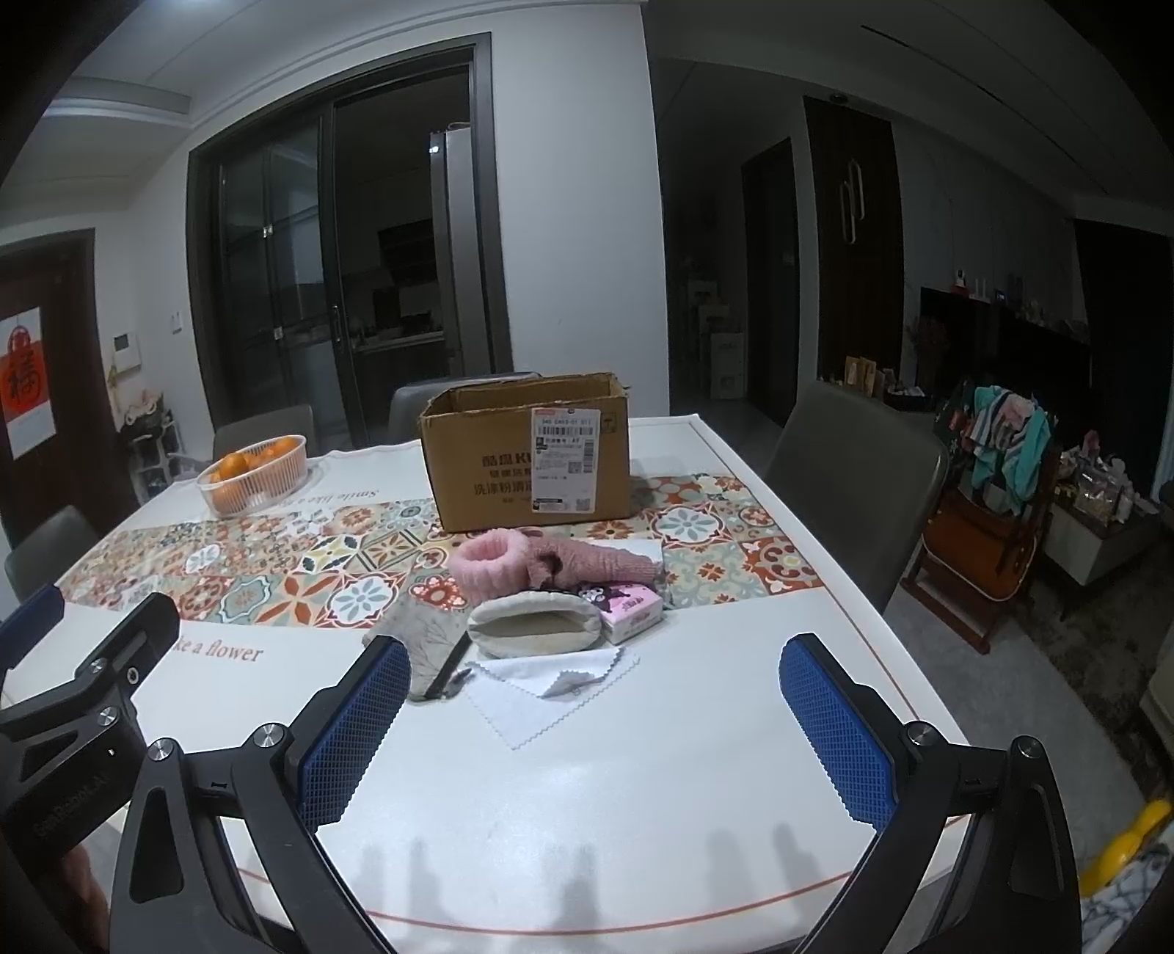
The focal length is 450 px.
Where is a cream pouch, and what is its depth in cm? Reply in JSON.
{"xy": [536, 623], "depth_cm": 35.3}
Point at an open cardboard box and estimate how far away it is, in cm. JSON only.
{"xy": [528, 462], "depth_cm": 49.6}
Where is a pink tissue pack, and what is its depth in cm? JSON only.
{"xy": [634, 612], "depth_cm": 35.4}
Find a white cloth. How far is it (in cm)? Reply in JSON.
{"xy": [547, 689], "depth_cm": 30.9}
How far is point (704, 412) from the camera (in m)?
3.43
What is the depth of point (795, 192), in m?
2.14
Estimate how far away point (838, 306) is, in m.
2.19
